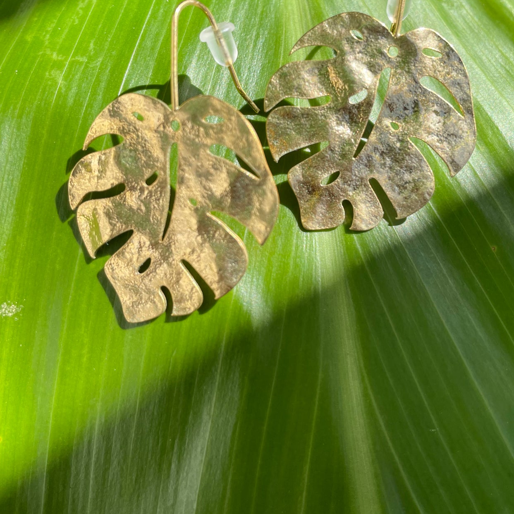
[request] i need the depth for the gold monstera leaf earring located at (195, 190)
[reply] 9 centimetres.
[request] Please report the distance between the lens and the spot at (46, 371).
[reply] 9 centimetres.
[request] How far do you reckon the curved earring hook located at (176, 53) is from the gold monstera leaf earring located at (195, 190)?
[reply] 2 centimetres.
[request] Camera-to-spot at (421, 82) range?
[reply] 10 centimetres.
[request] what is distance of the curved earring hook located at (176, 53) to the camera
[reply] 10 centimetres.
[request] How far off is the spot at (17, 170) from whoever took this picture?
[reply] 10 centimetres.
